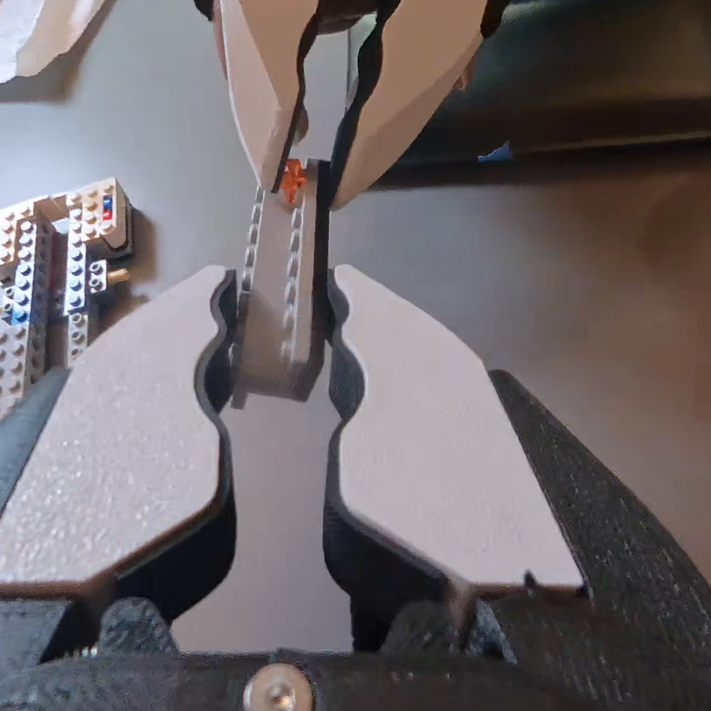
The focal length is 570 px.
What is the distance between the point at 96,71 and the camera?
31.4 cm

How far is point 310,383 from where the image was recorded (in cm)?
12.0

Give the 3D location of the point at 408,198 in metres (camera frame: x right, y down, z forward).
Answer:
(0.020, -0.069, 0.244)

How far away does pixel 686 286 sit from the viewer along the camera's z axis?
0.213 metres

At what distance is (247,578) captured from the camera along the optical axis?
0.183 m

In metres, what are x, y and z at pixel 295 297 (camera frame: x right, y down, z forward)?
(-0.014, -0.014, 0.123)

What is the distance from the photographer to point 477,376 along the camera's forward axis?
0.320 feet

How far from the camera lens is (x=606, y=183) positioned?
0.236m

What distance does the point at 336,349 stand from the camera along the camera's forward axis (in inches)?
4.01

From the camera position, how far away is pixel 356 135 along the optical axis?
0.443 feet

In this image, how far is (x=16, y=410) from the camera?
80 mm

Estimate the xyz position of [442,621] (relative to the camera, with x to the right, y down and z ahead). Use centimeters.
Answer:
(0.8, 2.7, 6.3)
